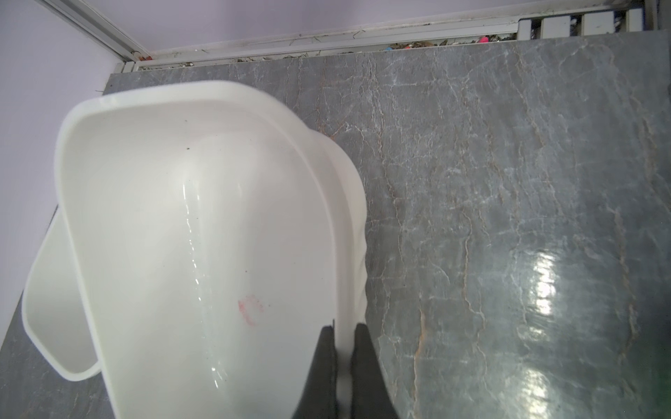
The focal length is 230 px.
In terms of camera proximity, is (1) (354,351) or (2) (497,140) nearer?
(1) (354,351)

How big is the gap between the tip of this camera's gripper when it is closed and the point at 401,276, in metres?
0.11

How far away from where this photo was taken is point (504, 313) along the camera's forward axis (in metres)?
0.17

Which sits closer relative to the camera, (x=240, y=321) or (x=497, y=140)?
(x=240, y=321)

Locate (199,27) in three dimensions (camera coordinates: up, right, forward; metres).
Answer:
(0.251, -0.208, 0.352)

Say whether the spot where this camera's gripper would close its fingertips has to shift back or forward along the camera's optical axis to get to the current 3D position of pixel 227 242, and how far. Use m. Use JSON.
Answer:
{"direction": "forward", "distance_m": 0.054}

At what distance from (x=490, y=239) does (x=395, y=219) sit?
0.07 metres

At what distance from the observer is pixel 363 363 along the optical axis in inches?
2.84

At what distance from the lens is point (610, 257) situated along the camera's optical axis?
0.510 feet

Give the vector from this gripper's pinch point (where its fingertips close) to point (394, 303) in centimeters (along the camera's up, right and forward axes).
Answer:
(-2.3, 4.6, 9.5)

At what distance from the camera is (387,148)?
8.73 inches

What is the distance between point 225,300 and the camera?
6.24 inches

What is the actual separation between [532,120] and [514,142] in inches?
0.84

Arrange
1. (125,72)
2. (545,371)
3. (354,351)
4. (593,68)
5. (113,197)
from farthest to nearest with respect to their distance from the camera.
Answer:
(125,72), (593,68), (545,371), (113,197), (354,351)

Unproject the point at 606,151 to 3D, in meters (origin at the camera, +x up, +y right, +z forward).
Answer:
(0.037, 0.193, 0.169)

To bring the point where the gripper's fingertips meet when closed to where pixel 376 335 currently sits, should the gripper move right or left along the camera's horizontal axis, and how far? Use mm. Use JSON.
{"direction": "right", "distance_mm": 31}

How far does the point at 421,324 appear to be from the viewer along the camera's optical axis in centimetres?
18.2

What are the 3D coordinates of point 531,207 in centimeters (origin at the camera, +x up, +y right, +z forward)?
(-0.1, 14.4, 17.5)

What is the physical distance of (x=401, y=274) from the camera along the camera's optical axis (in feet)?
0.64

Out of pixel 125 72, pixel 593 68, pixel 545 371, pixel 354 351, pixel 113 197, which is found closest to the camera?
pixel 354 351

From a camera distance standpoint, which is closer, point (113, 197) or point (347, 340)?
point (347, 340)

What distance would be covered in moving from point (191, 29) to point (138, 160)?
1.143 ft

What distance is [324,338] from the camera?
86mm

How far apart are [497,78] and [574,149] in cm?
8.0

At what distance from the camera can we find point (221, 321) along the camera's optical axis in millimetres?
163

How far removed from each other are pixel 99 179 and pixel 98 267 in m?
0.04

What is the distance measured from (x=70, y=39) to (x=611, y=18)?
0.72 m
